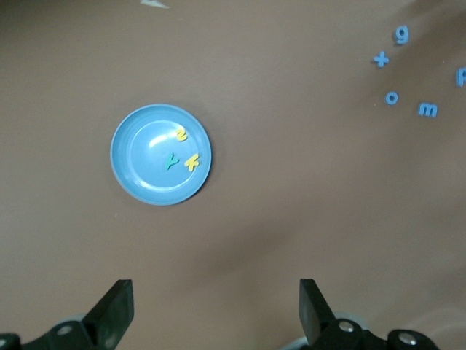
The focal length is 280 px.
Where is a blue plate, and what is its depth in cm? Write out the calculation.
Pixel: (138, 168)
Opposite edges: (110, 154), (212, 154)
Apparent span = 212 - 110 = 102 px
True span: about 20.1 cm
Distance = focal length * true span / apparent span = 280 * 20.1 / 102 = 55.2 cm
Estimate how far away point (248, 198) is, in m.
0.593
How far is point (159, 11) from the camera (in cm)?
54.7
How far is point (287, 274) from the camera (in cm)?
61.3
